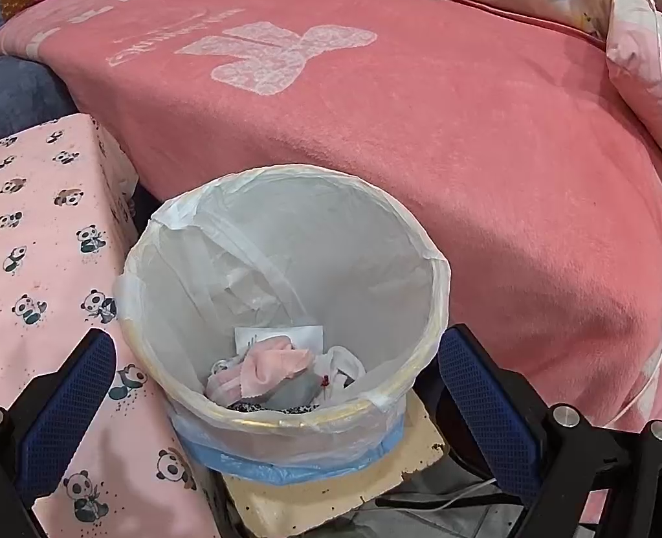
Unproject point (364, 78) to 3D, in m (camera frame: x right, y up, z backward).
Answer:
(0.045, 0.231, -0.451)

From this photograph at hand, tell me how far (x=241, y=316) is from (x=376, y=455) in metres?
0.255

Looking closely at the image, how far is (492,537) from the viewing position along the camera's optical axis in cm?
75.0

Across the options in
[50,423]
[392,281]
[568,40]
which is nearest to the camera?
[50,423]

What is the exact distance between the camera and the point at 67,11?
2.281 feet

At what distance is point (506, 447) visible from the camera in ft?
0.260

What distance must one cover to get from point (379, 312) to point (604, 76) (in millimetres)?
583

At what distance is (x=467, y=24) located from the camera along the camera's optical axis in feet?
2.023

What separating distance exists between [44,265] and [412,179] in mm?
340

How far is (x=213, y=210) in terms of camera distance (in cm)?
35.2

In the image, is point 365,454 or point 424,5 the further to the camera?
point 424,5

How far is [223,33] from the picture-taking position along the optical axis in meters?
0.536

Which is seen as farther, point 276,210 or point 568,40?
point 568,40

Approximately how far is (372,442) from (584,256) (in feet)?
0.758

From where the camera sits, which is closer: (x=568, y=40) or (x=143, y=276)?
(x=143, y=276)

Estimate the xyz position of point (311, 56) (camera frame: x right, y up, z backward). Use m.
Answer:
(-0.020, 0.282, -0.483)

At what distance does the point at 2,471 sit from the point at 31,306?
0.938 feet

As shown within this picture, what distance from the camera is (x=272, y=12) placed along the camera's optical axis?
0.616m

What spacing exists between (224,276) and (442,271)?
0.225m

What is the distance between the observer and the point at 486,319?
1.216 feet

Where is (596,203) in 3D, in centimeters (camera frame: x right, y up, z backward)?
(26.8, 5.5, -33.4)

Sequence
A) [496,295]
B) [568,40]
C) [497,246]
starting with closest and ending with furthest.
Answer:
[497,246] < [496,295] < [568,40]

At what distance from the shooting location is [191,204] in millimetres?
329
